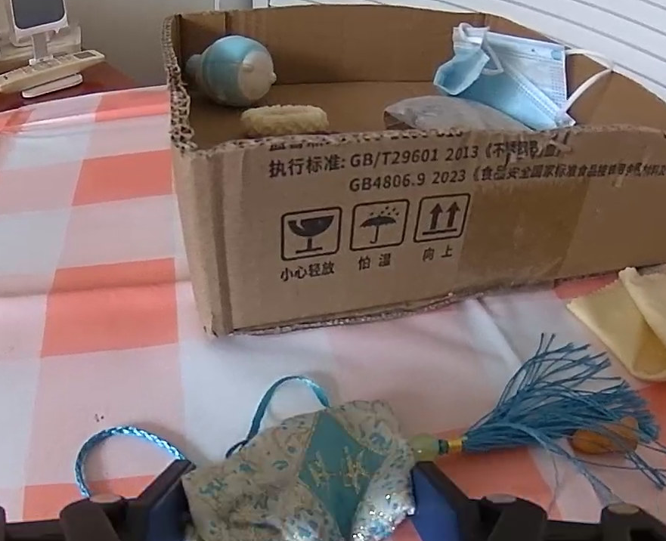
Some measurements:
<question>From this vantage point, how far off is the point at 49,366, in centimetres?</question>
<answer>19cm</answer>
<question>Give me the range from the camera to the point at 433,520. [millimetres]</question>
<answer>109mm</answer>
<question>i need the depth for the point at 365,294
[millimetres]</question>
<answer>213mm</answer>
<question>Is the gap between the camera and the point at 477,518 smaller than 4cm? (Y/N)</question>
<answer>N</answer>
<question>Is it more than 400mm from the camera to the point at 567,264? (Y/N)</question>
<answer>N</answer>
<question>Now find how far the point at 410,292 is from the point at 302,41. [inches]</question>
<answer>10in</answer>
